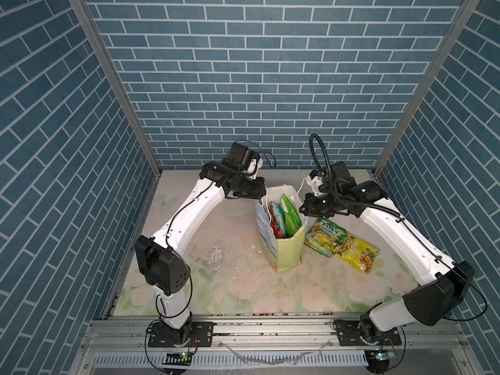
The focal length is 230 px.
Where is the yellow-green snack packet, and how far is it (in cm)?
(350, 248), 91.3 cm
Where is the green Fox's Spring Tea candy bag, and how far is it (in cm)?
(322, 238), 94.0 cm
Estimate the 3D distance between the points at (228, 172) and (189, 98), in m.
0.575
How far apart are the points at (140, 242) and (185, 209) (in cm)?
10.7
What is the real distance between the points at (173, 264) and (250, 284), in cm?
48.2
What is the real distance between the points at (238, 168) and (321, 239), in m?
0.523
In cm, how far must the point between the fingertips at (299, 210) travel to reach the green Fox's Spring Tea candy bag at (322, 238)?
24.3
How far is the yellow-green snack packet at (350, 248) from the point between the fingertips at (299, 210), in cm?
31.0
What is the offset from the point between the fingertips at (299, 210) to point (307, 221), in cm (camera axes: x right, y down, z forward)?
1.6, 3.2, -4.8
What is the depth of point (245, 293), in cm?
84.0
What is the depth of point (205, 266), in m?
0.901
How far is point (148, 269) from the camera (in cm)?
48.3
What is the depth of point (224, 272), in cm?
89.0
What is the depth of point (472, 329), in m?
0.724
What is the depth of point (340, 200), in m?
0.559
